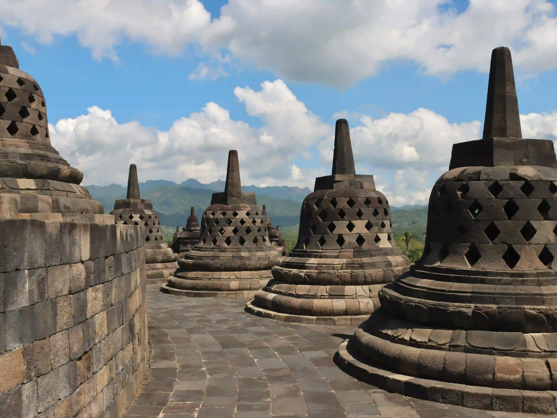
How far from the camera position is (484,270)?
6597mm

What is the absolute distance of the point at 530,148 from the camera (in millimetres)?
6926

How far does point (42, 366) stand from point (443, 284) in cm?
493

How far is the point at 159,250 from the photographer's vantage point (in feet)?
63.7

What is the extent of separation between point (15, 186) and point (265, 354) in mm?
4480

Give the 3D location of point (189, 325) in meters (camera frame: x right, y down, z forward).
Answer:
(-1.88, 2.45, 10.77)

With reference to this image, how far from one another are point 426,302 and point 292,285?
536cm

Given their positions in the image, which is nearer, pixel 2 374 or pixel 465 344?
pixel 2 374

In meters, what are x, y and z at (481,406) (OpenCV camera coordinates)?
(2.26, 2.20, 5.68)

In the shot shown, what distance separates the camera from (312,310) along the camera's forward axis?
10.9 meters

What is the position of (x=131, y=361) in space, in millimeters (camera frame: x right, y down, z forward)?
(-1766, 1831, 6133)

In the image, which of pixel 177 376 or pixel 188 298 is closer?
pixel 177 376

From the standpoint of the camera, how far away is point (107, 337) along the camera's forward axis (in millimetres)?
5270

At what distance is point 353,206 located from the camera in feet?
39.2

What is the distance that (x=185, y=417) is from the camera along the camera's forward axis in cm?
548

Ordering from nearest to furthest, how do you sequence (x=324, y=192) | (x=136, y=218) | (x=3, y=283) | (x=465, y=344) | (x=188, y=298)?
(x=3, y=283)
(x=465, y=344)
(x=324, y=192)
(x=188, y=298)
(x=136, y=218)

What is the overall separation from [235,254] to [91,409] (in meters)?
11.0

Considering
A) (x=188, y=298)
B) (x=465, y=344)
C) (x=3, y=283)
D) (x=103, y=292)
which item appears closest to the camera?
(x=3, y=283)

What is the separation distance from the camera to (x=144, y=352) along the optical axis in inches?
284

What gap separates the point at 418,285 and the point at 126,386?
13.0 ft

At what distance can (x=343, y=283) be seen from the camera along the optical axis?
11298mm

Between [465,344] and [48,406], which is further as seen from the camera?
[465,344]

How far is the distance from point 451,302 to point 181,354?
4.33 meters
